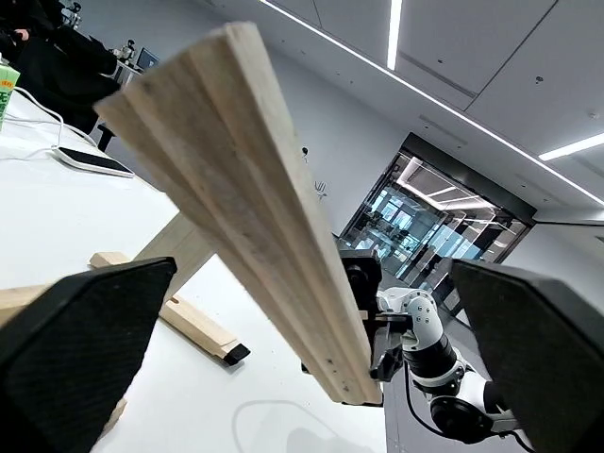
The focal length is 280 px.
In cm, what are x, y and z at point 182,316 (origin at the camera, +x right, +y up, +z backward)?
(-16.0, -8.9, -36.6)

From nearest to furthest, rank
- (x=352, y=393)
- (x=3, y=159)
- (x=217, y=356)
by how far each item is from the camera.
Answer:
(x=352, y=393) → (x=217, y=356) → (x=3, y=159)

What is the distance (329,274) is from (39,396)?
0.330 feet

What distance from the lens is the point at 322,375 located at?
19.0 centimetres

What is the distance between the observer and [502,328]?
0.065 metres

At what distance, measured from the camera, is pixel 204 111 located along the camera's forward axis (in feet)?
0.268

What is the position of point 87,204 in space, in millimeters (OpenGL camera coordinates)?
(-386, 74, -502)

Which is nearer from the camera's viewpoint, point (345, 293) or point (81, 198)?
point (345, 293)

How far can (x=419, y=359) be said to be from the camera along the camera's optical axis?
37.2cm

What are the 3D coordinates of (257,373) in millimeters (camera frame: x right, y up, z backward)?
(-68, -169, -381)

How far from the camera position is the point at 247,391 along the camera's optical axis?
347 millimetres

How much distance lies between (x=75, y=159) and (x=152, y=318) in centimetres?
71.0

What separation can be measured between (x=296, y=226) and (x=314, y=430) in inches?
13.24

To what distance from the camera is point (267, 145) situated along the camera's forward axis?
90 millimetres

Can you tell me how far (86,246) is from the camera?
0.408m

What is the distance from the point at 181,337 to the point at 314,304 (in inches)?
11.43

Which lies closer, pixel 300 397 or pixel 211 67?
pixel 211 67

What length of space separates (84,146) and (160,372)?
686 mm

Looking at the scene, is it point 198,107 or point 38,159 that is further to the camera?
point 38,159

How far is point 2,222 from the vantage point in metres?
0.355

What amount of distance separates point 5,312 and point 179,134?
279mm

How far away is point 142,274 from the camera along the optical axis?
2.92 inches

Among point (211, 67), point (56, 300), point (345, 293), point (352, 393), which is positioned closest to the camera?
point (56, 300)
